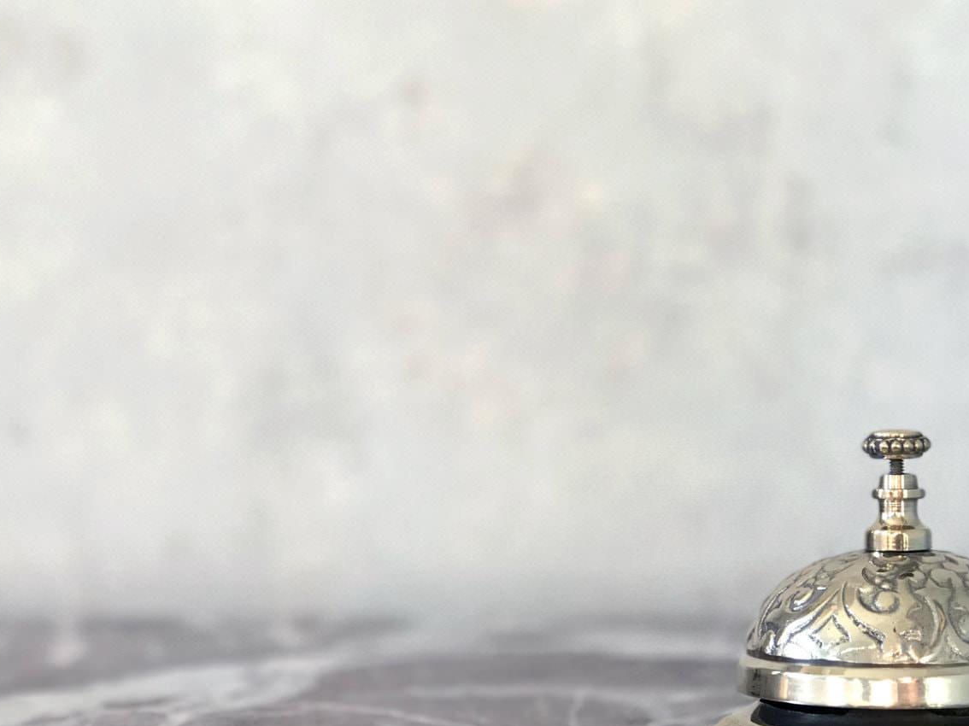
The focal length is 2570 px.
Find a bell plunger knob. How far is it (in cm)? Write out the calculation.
Pixel: (896, 494)
Edge pixels: (895, 430), (900, 550)
Size in the image = sqrt((900 - 895)^2 + (550 - 430)^2) = 120 px
Actual size: about 2.7 cm
Distance from the camera = focal length * actual size / size in the image = 2570 * 2.7 / 120 = 57.8 cm
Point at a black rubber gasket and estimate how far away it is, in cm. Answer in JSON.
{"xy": [903, 720], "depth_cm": 55.9}
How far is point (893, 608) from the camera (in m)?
0.559
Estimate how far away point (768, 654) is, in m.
0.572
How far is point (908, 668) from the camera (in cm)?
55.0
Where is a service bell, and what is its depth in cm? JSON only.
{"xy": [898, 676], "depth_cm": 54.9}
